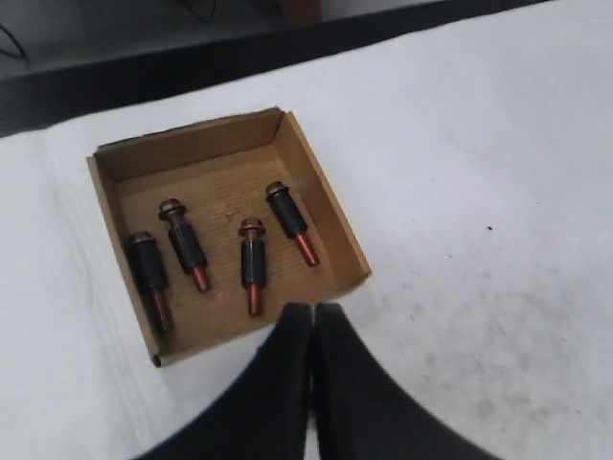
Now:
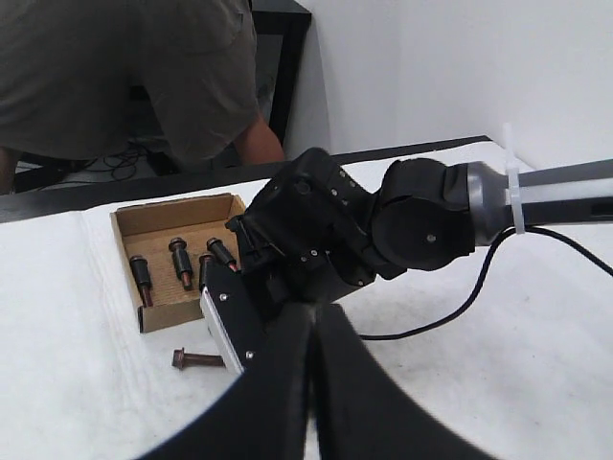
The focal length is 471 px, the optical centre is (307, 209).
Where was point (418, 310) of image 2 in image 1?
[524, 293]
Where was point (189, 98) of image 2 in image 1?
out of view
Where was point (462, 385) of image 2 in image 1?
[582, 409]
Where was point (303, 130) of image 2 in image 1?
out of view
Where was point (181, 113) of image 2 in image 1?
out of view
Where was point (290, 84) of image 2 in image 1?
out of view
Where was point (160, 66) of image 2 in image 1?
out of view
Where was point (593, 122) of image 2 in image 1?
out of view
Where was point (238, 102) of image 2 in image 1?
out of view
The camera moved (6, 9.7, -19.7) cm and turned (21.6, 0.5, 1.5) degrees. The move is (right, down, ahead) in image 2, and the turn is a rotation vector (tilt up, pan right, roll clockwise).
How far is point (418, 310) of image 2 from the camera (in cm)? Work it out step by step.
In image 1: (524, 293)
Lens distortion: small
Without the rotation = (524, 293) rotated by (-21.6, -0.5, -1.5) degrees = (557, 492)
Parallax in y = 492 - 310 = 182 px
Pixels from centre = 492 - 209 = 283 px
Depth = (focal length · move down - pixels from centre · move ahead) / parallax = (471 · 9.7 - 283 · (-19.7)) / 182 = (4568.7 - (-5575.1)) / 182 = 10143.8 / 182 = 55.7 cm
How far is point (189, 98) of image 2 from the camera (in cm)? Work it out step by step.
In image 1: out of view, so can't triangulate
Depth by eye ≈ 100.9 cm
